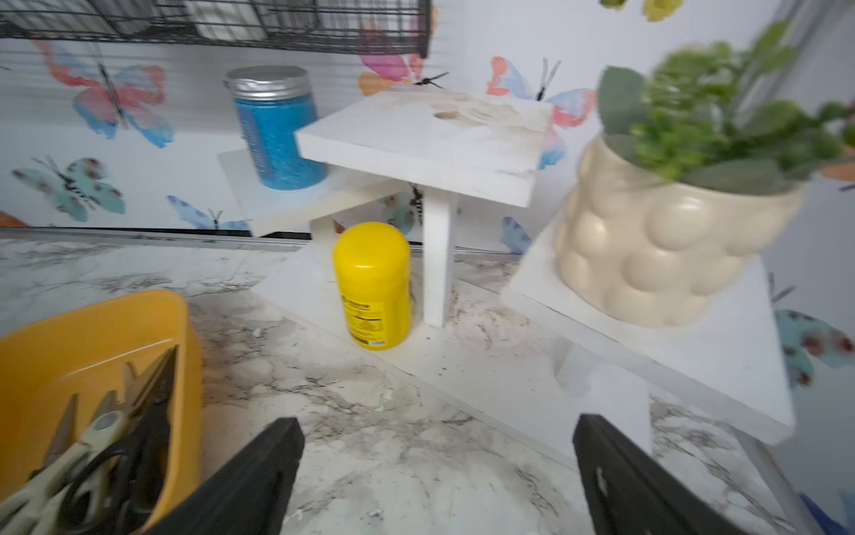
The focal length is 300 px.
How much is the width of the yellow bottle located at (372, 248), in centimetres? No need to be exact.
About 6 cm, judging by the image.
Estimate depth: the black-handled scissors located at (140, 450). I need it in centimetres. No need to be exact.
The camera is 24 cm from the black-handled scissors located at (140, 450).
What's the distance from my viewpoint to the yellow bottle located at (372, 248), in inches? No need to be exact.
It's 10 in away.
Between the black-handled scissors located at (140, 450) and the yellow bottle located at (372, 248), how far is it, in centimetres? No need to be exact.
Best guess: 24 cm.
